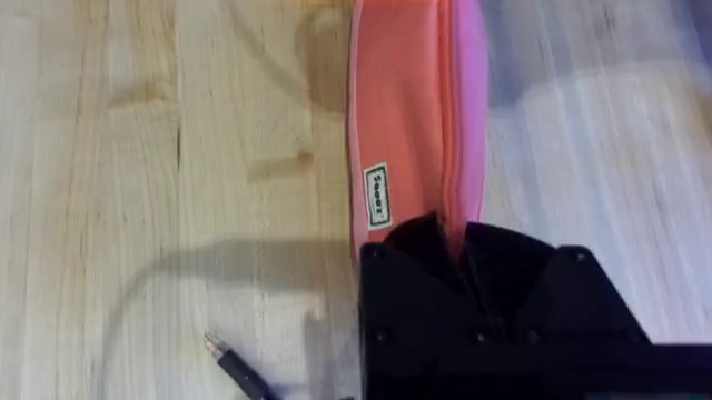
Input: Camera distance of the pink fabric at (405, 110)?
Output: Depth: 8.1 in.
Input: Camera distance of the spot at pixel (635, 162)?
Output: Depth: 12.0 in.
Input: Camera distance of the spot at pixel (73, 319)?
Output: Depth: 9.7 in.
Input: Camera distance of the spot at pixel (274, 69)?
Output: Depth: 11.6 in.
